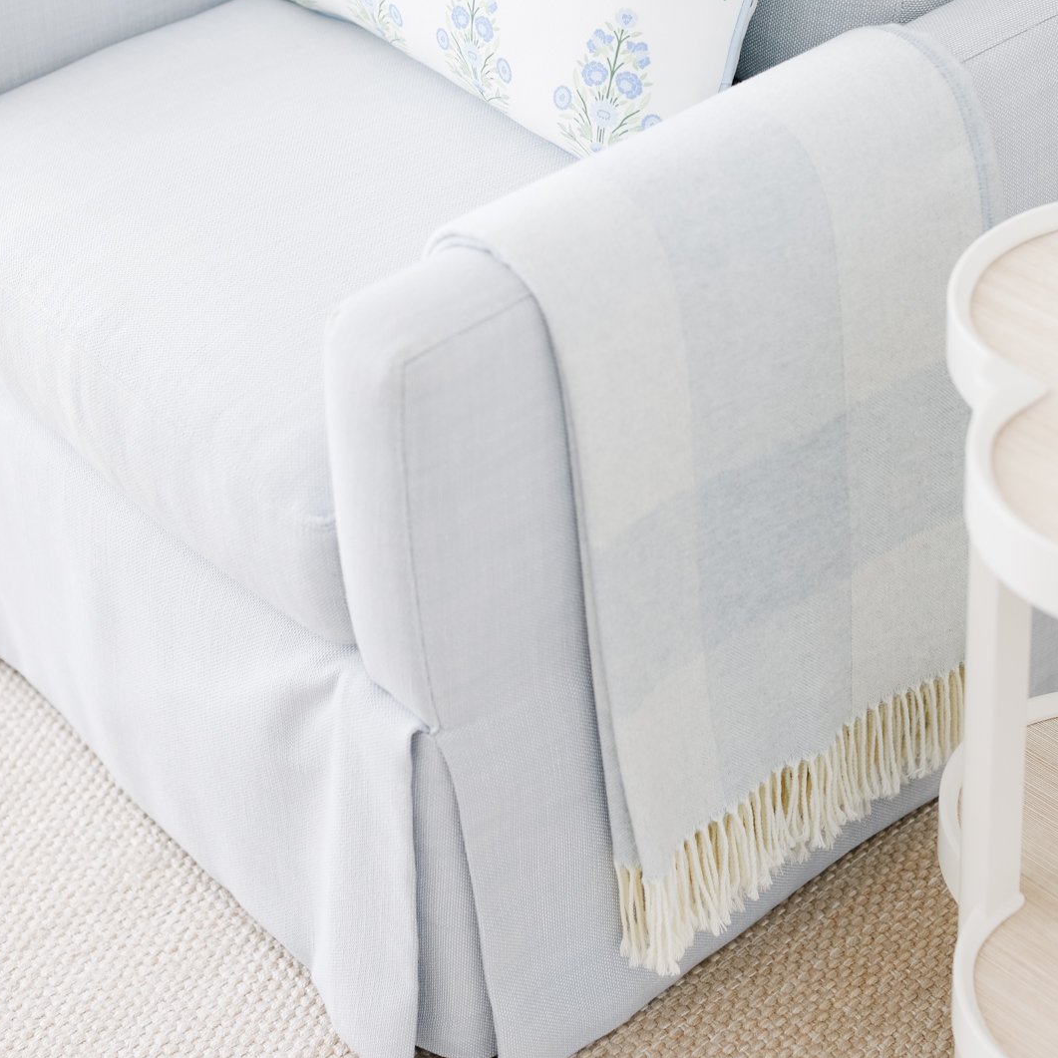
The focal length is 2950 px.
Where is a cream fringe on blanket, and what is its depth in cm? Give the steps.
Pixel: (787, 820)
Endpoints: (622, 945), (959, 690)
Apparent span = sqrt((959 - 622)**2 + (945 - 690)**2) = 423 px
True span ~ 32.5 cm
Distance = focal length * true span / apparent span = 2950 * 32.5 / 423 = 226.7 cm
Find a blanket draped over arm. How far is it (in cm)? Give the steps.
Pixel: (762, 459)
Endpoints: (719, 925), (791, 64)
Apparent span = sqrt((791 - 719)**2 + (925 - 64)**2) = 864 px
True span ~ 63.6 cm
Distance = focal length * true span / apparent span = 2950 * 63.6 / 864 = 217.2 cm
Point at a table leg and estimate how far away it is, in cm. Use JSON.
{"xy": [993, 775], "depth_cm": 203.3}
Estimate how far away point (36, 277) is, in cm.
236.9
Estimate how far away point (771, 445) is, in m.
2.153
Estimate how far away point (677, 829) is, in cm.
219.0
